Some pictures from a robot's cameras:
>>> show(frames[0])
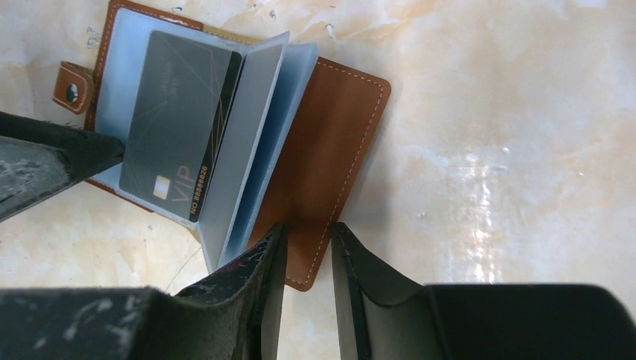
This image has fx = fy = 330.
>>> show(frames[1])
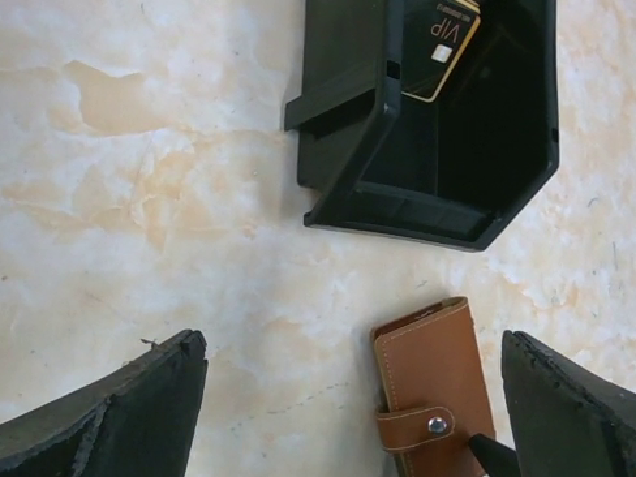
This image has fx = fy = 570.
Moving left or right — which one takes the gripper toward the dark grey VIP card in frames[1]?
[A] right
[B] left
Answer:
A
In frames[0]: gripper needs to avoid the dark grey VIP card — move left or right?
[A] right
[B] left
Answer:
A
